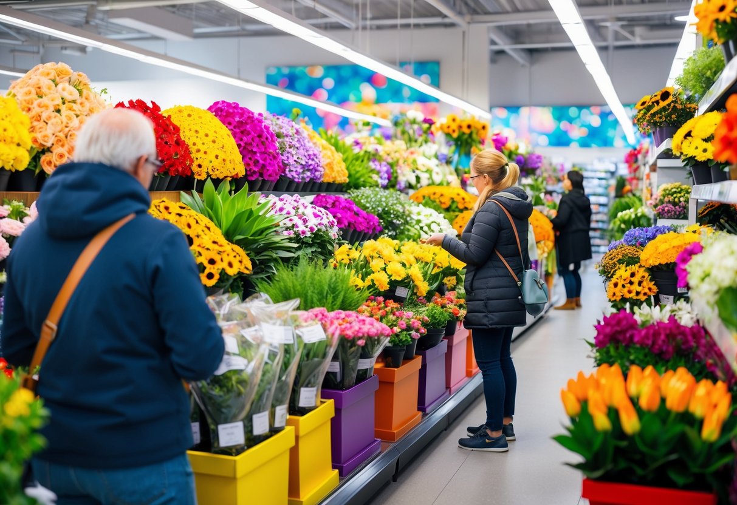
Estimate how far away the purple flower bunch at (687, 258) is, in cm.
228.5
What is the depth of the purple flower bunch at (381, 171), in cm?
634.8
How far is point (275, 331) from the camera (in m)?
2.564
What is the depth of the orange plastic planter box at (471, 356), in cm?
560.5
